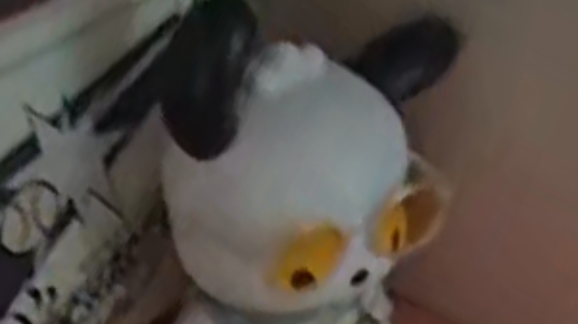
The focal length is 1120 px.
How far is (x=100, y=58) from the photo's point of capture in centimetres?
40.3

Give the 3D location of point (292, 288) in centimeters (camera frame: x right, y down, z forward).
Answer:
(0.1, 4.6, 40.9)

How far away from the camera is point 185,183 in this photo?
1.351 feet

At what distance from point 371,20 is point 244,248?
20.8 cm

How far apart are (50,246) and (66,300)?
3.1 centimetres

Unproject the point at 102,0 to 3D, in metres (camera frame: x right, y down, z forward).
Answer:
(-0.066, -0.057, 0.401)

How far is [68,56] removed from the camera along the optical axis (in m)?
0.397

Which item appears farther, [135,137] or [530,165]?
[530,165]

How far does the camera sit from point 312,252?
1.337 feet

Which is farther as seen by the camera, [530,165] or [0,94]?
[530,165]

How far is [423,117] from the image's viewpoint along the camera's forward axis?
58.7 centimetres

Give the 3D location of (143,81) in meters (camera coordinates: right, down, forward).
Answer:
(-0.052, -0.029, 0.401)

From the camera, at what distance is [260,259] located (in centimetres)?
41.0

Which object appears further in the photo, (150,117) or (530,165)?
(530,165)

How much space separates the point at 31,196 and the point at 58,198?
1.1 cm

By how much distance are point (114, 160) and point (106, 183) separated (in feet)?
0.036

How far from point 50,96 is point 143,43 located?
1.49 inches

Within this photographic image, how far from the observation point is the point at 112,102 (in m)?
0.408

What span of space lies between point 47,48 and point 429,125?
25.2 centimetres

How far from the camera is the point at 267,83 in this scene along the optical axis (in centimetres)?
41.2

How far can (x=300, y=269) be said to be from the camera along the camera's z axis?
0.407 metres
